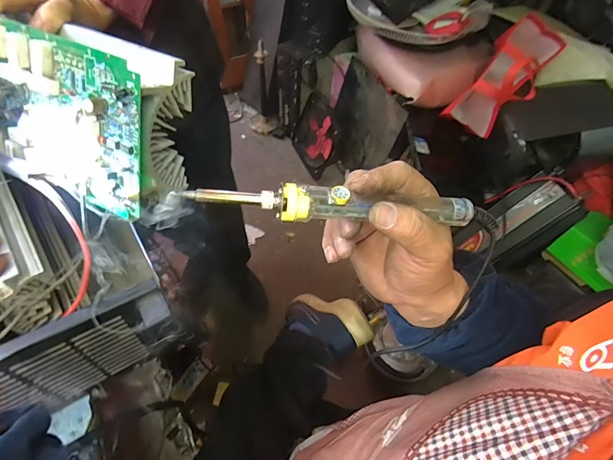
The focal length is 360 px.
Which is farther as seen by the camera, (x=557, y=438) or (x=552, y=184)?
(x=552, y=184)

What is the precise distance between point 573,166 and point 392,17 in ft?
2.503

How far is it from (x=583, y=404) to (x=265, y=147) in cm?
172.6

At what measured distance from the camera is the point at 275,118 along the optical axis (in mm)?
1856

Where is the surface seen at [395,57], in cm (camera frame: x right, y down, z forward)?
(32.2, -62.0, 129.1)

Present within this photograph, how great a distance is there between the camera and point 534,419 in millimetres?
218

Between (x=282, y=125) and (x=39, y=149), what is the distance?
1.558 metres

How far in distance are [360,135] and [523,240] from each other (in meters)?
0.763

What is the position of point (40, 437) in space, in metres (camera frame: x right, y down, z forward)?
(-0.137, 0.107, 0.187)

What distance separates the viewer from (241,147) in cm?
180.4

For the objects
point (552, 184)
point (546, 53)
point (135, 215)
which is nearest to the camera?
point (135, 215)

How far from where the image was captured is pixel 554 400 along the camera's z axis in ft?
0.730

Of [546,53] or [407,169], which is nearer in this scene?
[407,169]

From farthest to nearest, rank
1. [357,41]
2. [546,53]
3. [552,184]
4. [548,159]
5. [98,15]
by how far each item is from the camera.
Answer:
[357,41] → [548,159] → [552,184] → [546,53] → [98,15]

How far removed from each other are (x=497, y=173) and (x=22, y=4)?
125.5 cm

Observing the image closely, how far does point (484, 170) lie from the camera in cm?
122.9

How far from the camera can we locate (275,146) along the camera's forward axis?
181.2 centimetres

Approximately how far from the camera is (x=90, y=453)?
0.349m

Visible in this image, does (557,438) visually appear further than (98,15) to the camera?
No

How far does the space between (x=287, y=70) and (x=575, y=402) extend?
1565 mm

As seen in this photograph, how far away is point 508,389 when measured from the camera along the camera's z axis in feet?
0.837

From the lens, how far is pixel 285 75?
1572 millimetres

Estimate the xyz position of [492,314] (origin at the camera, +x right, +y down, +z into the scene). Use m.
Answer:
(0.157, 0.071, 0.301)
